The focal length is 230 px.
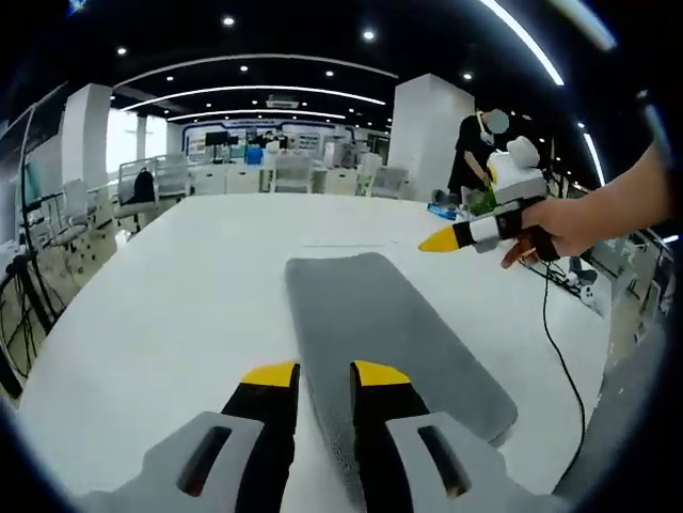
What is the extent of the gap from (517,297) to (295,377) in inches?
19.33

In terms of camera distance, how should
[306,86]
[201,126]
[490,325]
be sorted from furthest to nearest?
[201,126], [306,86], [490,325]

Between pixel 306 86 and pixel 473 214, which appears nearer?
pixel 473 214

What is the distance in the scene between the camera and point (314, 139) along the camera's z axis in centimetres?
577.1

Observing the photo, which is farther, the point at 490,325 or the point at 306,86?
the point at 306,86

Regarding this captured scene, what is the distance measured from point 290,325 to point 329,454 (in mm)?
159

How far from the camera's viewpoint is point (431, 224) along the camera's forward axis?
30.87 inches

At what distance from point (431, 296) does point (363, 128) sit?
671.7 centimetres

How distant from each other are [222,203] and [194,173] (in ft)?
6.566

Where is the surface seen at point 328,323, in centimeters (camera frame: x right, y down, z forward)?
(-0.8, 7.7, 27.1)

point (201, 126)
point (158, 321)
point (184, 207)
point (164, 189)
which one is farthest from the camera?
point (201, 126)

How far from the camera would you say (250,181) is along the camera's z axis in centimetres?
235.3

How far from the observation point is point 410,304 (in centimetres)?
32.3

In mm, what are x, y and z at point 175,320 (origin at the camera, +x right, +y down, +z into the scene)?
(-201, 75, 228)

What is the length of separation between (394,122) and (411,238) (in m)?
3.786

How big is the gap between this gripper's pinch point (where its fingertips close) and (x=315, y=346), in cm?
11.8

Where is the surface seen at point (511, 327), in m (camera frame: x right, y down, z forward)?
(0.292, 0.111, 0.277)

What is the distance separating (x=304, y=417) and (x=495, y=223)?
0.270 m

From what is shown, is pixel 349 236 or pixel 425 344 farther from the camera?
pixel 349 236

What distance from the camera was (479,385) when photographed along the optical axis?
18.6 centimetres

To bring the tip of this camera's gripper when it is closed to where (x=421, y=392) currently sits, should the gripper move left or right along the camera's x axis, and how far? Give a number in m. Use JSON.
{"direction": "right", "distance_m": 0.088}

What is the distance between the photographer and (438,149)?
9.022 feet

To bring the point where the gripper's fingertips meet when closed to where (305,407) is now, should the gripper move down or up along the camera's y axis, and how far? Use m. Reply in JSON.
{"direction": "down", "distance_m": 0.077}

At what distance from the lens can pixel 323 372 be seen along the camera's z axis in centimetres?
20.4

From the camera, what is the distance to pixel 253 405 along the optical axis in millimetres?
66

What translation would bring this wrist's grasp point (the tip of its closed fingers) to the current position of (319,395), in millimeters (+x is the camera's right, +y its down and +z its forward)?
(-11, 72, 54)

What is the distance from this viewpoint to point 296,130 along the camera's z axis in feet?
18.536
